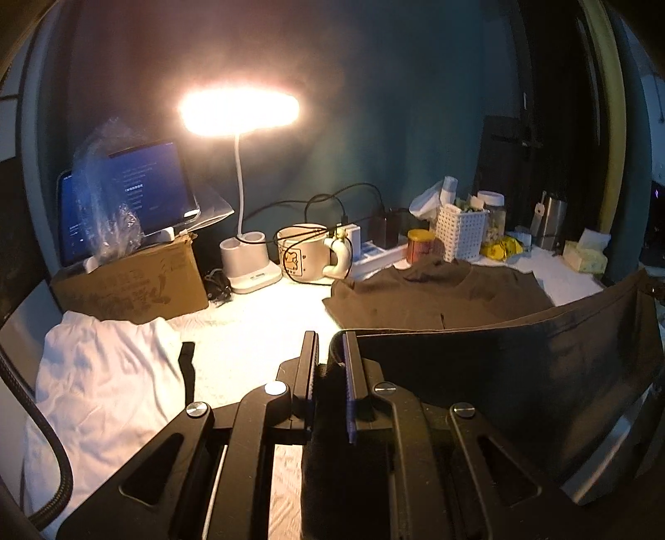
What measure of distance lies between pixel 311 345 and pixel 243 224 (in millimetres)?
420

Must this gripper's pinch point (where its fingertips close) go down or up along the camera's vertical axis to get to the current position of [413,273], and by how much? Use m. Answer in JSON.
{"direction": "up", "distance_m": 0.035}

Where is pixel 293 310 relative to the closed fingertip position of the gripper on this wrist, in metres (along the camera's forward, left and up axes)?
(0.256, 0.058, -0.021)

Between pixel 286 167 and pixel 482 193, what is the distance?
1.358 feet

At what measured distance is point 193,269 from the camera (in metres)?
0.346

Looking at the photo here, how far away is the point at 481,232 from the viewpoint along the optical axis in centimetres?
47.2

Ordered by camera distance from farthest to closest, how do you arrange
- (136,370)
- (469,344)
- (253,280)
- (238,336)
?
(253,280) > (238,336) > (136,370) > (469,344)

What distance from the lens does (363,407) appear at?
72 mm

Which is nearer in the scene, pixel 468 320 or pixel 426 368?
pixel 426 368

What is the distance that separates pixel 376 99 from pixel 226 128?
26.0 centimetres

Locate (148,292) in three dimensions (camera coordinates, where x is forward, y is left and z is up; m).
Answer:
(0.311, 0.275, -0.028)

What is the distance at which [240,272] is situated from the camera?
1.483 ft

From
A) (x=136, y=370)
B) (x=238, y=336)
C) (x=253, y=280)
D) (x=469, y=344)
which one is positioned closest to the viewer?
(x=469, y=344)

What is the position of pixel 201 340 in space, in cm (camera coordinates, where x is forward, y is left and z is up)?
(32.0, 18.5, -9.5)

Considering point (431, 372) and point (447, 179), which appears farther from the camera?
point (447, 179)

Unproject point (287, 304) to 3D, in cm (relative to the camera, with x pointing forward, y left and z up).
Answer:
(40.1, 7.0, -4.9)

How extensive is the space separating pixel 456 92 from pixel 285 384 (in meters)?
0.543

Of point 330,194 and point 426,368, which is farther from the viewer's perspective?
point 330,194

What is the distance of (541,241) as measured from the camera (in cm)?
52.5

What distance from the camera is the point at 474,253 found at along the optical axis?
0.491m

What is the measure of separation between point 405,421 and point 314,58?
18.39 inches

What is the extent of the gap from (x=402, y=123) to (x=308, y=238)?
279 millimetres

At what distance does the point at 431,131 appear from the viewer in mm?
418

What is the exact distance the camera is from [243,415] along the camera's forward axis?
0.208 feet

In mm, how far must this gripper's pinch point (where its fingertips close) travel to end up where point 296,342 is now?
208

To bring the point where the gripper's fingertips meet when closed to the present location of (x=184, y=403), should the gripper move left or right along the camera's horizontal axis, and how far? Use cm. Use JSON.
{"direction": "left", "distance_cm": 16.1}

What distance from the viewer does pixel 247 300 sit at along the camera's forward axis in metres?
0.409
